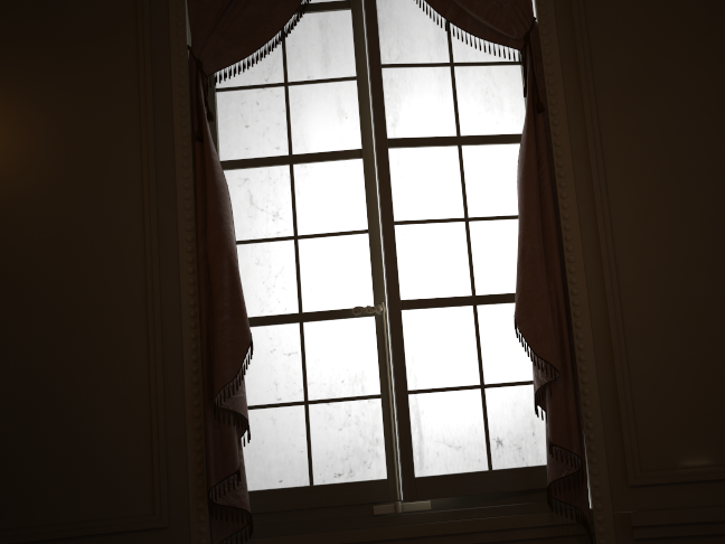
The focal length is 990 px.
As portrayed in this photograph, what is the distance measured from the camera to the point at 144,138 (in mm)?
3620

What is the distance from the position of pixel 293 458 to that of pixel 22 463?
0.93 metres

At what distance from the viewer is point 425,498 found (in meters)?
3.53

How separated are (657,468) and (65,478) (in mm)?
1972

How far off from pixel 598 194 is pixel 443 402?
3.07ft

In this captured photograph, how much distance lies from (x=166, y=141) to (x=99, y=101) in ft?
0.90

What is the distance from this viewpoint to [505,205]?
377 cm

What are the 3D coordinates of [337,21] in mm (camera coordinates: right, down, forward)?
(-100, -1001, 3977)

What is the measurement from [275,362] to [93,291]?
71 centimetres

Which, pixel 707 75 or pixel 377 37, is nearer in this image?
pixel 707 75

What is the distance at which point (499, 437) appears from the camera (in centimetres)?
361

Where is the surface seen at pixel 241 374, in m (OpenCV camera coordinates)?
(-0.42, 0.36, 3.50)

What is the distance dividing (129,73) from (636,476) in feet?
7.51

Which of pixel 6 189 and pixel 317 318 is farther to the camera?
pixel 317 318

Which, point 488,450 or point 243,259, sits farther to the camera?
point 243,259

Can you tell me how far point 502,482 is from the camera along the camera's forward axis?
3561mm

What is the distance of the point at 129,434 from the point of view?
3444 mm

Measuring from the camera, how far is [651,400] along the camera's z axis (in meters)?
3.32

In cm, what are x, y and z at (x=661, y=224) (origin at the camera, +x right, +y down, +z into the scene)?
(104, -16, 338)

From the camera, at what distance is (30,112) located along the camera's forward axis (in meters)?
3.57

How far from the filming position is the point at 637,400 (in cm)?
333
